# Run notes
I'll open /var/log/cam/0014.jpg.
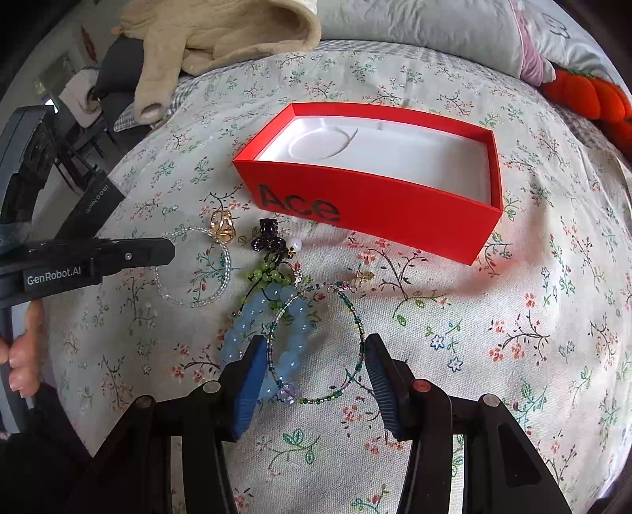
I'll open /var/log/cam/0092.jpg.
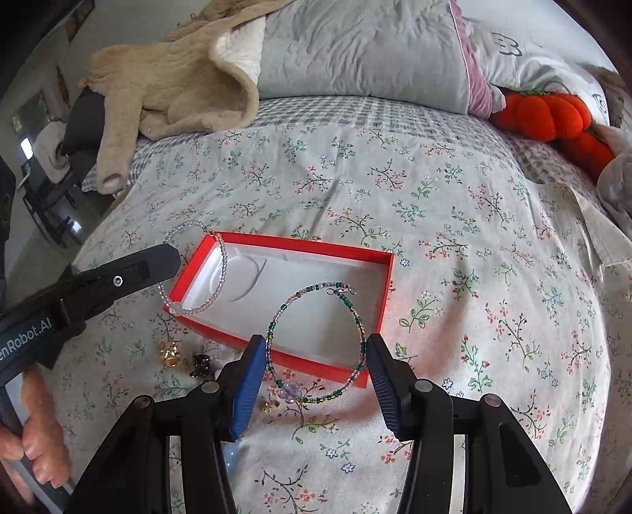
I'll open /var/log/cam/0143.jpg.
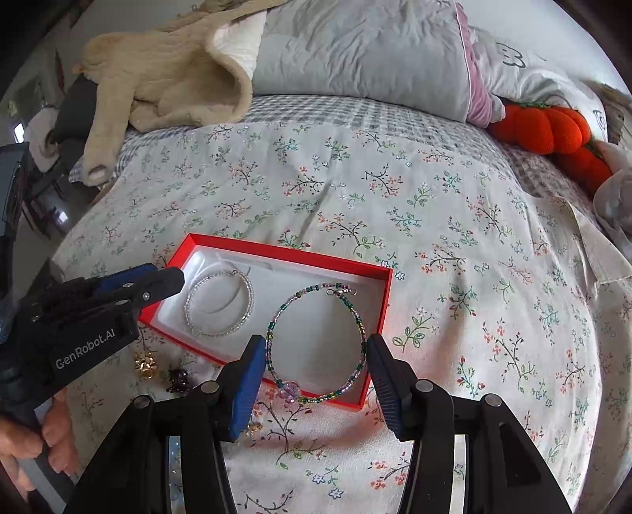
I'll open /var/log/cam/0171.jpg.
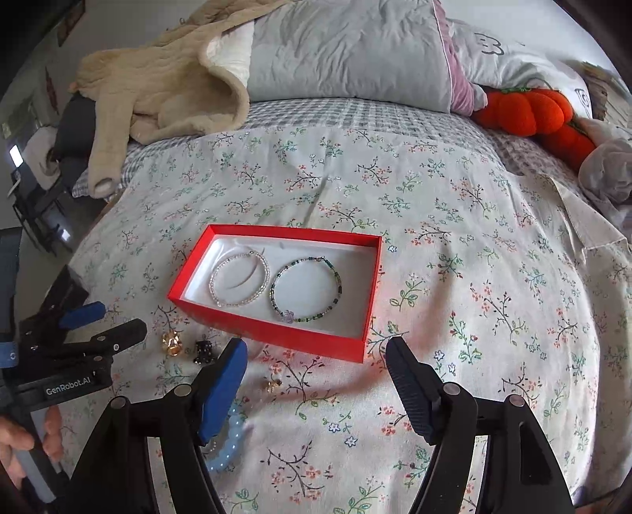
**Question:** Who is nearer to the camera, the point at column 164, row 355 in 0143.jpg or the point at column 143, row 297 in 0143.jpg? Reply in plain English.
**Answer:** Of the point at column 164, row 355 in 0143.jpg and the point at column 143, row 297 in 0143.jpg, the shallower in depth is the point at column 143, row 297 in 0143.jpg.

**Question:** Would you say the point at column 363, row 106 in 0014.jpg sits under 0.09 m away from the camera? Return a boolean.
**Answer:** false

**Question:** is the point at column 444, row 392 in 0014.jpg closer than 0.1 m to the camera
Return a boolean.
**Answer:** true

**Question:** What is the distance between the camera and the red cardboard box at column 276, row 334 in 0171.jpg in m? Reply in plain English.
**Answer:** The distance from the camera to the red cardboard box at column 276, row 334 in 0171.jpg is 0.181 m.

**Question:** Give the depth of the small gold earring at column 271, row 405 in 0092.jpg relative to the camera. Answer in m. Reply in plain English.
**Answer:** Along the camera's viewing axis, the small gold earring at column 271, row 405 in 0092.jpg is 0.174 m out.

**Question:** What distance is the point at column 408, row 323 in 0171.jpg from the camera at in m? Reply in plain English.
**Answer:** The point at column 408, row 323 in 0171.jpg has a depth from the camera of 0.209 m.

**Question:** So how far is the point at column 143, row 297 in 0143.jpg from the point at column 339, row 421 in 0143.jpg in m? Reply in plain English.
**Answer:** The 3D distance between the point at column 143, row 297 in 0143.jpg and the point at column 339, row 421 in 0143.jpg comes to 0.152 m.

